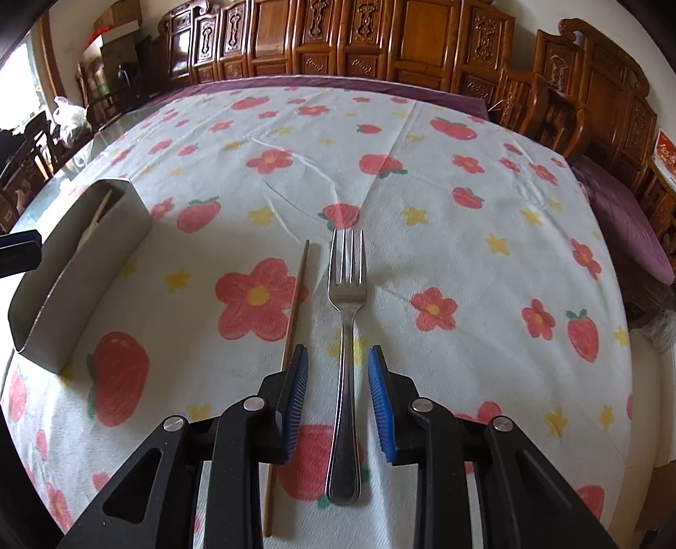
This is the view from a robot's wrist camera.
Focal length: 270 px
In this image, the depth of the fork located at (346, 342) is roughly 16 cm.
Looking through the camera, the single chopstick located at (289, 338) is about 16 cm away.
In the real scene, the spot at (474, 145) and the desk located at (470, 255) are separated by 24 cm, point to point.
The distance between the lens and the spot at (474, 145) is 33 cm.
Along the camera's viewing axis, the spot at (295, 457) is 12 cm out.
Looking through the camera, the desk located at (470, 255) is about 21 cm away.
